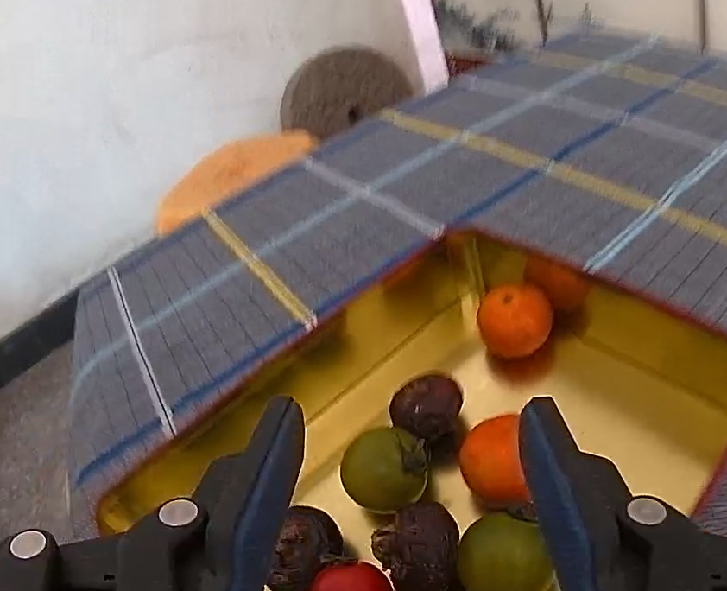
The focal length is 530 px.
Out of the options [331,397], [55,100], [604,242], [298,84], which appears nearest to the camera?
[331,397]

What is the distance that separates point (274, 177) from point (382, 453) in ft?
1.217

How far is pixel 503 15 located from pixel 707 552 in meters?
1.622

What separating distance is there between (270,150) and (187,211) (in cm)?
21.4

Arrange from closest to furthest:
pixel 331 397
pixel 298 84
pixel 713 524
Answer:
pixel 713 524 < pixel 331 397 < pixel 298 84

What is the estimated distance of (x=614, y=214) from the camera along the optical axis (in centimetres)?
32.2

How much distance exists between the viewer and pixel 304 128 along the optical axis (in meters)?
1.600

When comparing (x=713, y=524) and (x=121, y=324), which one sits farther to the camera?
(x=121, y=324)

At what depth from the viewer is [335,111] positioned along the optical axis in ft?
5.366

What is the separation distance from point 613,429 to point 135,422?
0.272 meters

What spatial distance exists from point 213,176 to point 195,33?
0.717 meters

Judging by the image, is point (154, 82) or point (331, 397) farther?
point (154, 82)

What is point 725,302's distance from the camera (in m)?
0.239

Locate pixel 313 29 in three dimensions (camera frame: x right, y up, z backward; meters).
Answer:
(-0.176, 0.861, -1.576)

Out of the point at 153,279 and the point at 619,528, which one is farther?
the point at 153,279

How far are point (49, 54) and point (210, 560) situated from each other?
161.6cm

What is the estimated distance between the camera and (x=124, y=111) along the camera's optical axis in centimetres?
141.2

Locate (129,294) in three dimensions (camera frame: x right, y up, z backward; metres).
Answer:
(-0.204, 0.000, -0.430)

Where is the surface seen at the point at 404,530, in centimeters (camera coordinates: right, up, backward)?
(1.3, -8.3, -17.4)

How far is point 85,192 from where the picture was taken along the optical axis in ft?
4.798

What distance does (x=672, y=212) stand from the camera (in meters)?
0.306

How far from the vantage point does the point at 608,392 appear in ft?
0.743

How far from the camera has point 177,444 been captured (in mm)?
222
